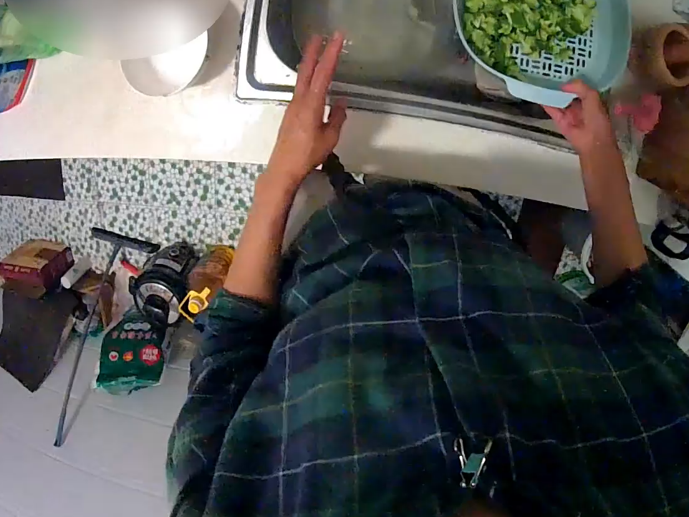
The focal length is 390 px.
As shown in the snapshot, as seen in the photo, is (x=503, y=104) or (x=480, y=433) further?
(x=503, y=104)

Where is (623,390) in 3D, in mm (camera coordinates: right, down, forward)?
(171, 84, 183)

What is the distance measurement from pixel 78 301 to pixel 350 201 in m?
1.453

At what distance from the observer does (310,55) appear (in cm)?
38.3

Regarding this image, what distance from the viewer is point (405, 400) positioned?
21.3 cm

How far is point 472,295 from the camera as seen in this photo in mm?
265

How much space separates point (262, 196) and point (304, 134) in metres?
0.078

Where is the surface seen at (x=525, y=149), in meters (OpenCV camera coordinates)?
(0.293, -0.181, 0.563)

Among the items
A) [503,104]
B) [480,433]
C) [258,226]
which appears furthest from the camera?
[503,104]

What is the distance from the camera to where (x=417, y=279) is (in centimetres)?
28.6

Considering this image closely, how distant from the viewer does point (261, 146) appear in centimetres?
52.7

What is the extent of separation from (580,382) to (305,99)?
35.5 centimetres

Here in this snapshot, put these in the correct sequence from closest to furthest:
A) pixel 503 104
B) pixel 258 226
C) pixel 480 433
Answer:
pixel 480 433 < pixel 258 226 < pixel 503 104

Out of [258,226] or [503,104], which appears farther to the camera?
[503,104]

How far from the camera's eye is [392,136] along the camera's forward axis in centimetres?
55.7

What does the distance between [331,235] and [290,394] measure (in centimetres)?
21.1

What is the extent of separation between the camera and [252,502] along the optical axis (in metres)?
0.192

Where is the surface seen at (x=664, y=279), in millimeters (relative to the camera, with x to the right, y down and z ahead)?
(1256, 85, 1131)

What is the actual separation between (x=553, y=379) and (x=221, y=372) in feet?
0.856

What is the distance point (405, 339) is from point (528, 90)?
36.9cm

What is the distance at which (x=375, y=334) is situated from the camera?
260 mm

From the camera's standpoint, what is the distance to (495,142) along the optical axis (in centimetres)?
56.7
